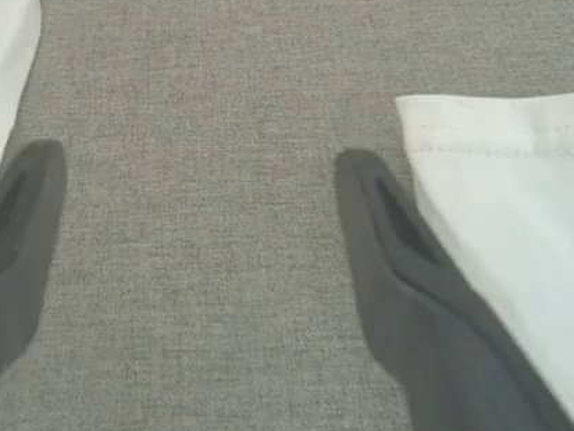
Identify the one closer to the camera: point x=146, y=68 or point x=216, y=344. point x=216, y=344
how far away is point x=355, y=38 from the camera in this shot
(in cm) 25.6 cm
the depth at point x=324, y=85? (in cm) 24.2 cm
What's the range from the camera to point x=6, y=39? (in cm) 24.0 cm
Is point x=193, y=9 at less than 63 cm from the camera? yep
the camera and point x=291, y=38 more than 10 cm apart? yep
